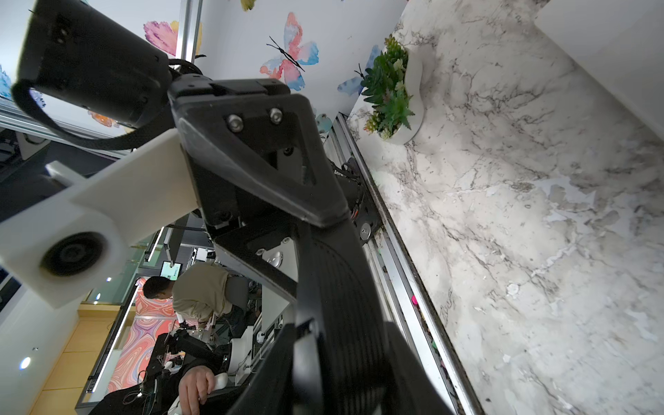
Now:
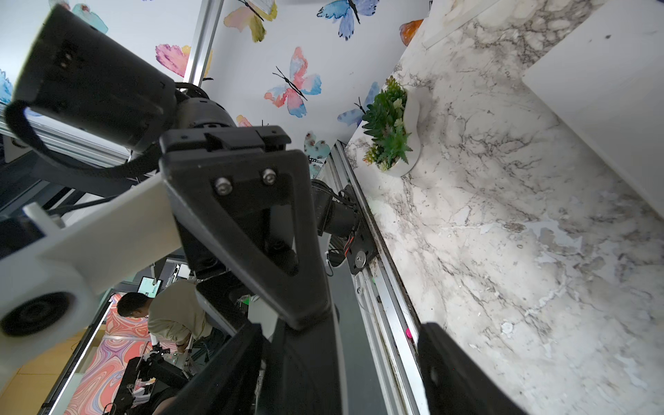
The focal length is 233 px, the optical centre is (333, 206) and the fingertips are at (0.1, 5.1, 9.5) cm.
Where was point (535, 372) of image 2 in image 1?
[540, 331]
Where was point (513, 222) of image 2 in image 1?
[521, 182]
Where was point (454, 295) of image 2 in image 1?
[460, 260]
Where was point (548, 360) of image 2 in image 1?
[554, 318]
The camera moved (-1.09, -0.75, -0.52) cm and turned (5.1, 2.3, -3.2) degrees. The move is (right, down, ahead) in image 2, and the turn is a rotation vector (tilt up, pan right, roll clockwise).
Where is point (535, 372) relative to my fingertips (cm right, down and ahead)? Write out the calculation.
In image 1: (540, 331)
Lens distortion: small
With the camera's turn undone = (540, 331) rotated by (-5.1, -2.3, 3.2) degrees = (527, 366)
Disparity in x = 527 - 535 = -8 px, too small to triangulate
Depth by eye ≈ 19.6 cm
Right of the camera ≈ 17.1 cm
Down from the camera ≈ 13.2 cm
Offset = (right, down, depth) - fingertips = (17.1, 13.2, 19.6) - (0.1, 5.1, 9.5) = (17.0, 8.1, 10.1) cm
Would the fingertips close on that exact spot? no
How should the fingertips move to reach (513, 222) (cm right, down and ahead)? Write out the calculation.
In image 1: (521, 182)
Lens distortion: small
With the camera's turn undone = (521, 182) rotated by (-5.1, -2.3, 3.2) degrees = (506, 213)
Disparity in y = 213 - 222 = -9 px, too small to triangulate
Depth by eye ≈ 24.4 cm
Right of the camera = (x - centre x) × depth / focal length = (513 - 333) × 24.4 / 233 = 18.8 cm
Down from the camera = (y - centre y) × depth / focal length = (222 - 206) × 24.4 / 233 = 1.7 cm
Offset = (right, down, depth) - fingertips = (18.8, 1.7, 24.4) - (0.1, 5.1, 9.5) = (18.7, -3.4, 14.9) cm
Would the fingertips close on that exact spot? no
